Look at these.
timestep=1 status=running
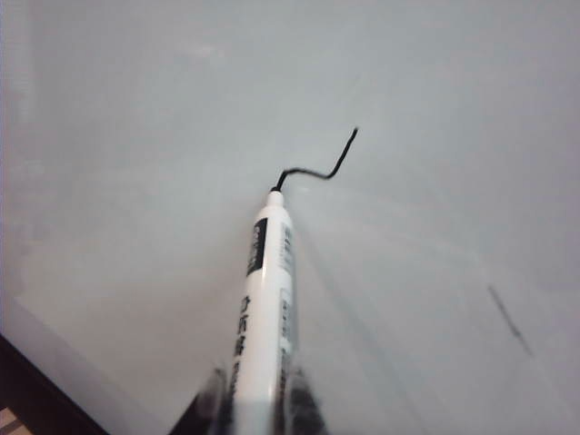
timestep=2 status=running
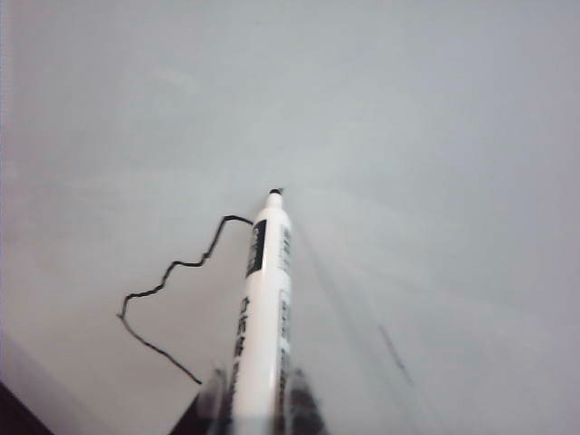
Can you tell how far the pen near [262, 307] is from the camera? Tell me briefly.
Maybe 113 millimeters.
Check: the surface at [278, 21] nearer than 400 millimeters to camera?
Yes
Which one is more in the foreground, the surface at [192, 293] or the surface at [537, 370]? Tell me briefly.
The surface at [537, 370], by the look of it.
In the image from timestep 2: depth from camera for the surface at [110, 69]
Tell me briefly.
232 millimeters, roughly.
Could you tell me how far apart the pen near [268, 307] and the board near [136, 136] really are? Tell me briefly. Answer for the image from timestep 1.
About 157 millimeters apart.
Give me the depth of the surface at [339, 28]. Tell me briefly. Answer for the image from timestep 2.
Roughly 161 millimeters from the viewpoint.
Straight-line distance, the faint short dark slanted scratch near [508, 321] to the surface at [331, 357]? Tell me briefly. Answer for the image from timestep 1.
~79 millimeters
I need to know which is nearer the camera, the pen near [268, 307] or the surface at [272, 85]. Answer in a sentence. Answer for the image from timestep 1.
The pen near [268, 307] sits closer.
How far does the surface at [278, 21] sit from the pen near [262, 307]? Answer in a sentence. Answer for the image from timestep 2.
I get 123 millimeters.
